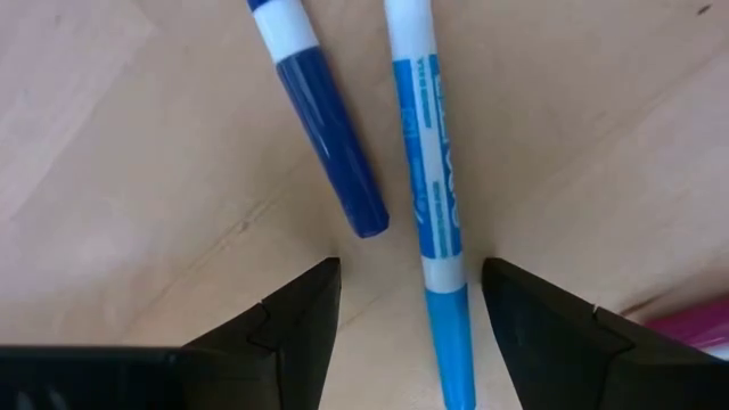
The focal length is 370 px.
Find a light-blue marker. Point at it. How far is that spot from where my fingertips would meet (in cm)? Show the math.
Where the fingertips would meet: pixel (401, 273), depth ≈ 11.0 cm
Light-blue marker: pixel (431, 171), depth ≈ 8.8 cm
Forward = object depth - fingertip depth = 8.8 - 11.0 = -2.2 cm
Right of the fingertips ≈ 0.5 cm
Down from the fingertips ≈ -2.8 cm
Distance = sqrt(forward^2 + right^2 + down^2) = sqrt((-2.2)^2 + 0.5^2 + (-2.8)^2) = 3.6 cm
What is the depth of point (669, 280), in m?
0.11
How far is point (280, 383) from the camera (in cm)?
6.1
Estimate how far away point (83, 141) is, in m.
0.10
